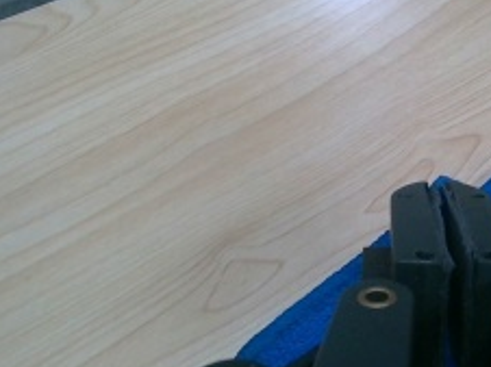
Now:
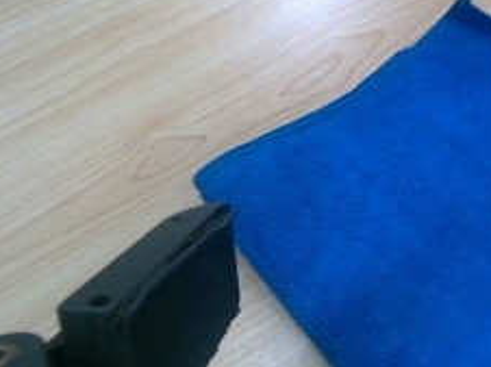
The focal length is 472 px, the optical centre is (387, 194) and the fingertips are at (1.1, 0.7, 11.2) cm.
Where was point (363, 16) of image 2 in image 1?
[457, 113]
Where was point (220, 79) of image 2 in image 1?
[299, 187]
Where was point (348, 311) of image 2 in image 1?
out of view
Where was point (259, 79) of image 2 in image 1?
[342, 190]
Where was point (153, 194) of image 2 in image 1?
[225, 332]
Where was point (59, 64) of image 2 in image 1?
[126, 155]
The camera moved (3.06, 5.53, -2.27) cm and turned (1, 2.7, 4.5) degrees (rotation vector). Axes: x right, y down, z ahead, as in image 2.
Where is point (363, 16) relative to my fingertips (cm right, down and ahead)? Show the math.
Match in image 1: (457, 113)
Lens distortion: small
Without the rotation = (457, 113) rotated by (-1, -2.7, -4.5) degrees = (428, 118)
Disparity in y = 118 − 16 = 102 px
Pixels from centre = 118 − 194 = -76 px
Depth = (focal length × move down − pixels from centre × move ahead) / disparity = (472 × 5.53 − (-76) × (-2.27)) / 102 = (2610.16 − 172.52) / 102 = 2437.64 / 102 = 23.9 cm
Right of the camera = (x − centre x) × depth / focal length = (363 − 387) × 23.9 / 472 = -1.2 cm
Down from the camera = (y − centre y) × depth / focal length = (16 − 194) × 23.9 / 472 = -9.0 cm
From the fingertips = (right, down, depth) − fingertips = (-1.2, -9.0, 23.9) − (1.1, 0.7, 11.2) = (-2.3, -9.7, 12.7) cm
Would the fingertips close on that exact spot? no
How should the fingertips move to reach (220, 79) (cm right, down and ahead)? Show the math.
Match in image 1: (299, 187)
Lens distortion: small
Without the rotation = (299, 187) rotated by (-1, -2.7, -4.5) degrees = (276, 203)
Disparity in y = 203 − 79 = 124 px
Pixels from centre = 203 − 194 = 9 px
Depth = (focal length × move down − pixels from centre × move ahead) / disparity = (472 × 5.53 − 9 × (-2.27)) / 124 = (2610.16 − (-20.43)) / 124 = 2630.59 / 124 = 21.2 cm
Right of the camera = (x − centre x) × depth / focal length = (220 − 387) × 21.2 / 472 = -7.5 cm
Down from the camera = (y − centre y) × depth / focal length = (79 − 194) × 21.2 / 472 = -5.2 cm
From the fingertips = (right, down, depth) − fingertips = (-7.5, -5.2, 21.2) − (1.1, 0.7, 11.2) = (-8.6, -5.9, 10.0) cm
Would the fingertips close on that exact spot? no
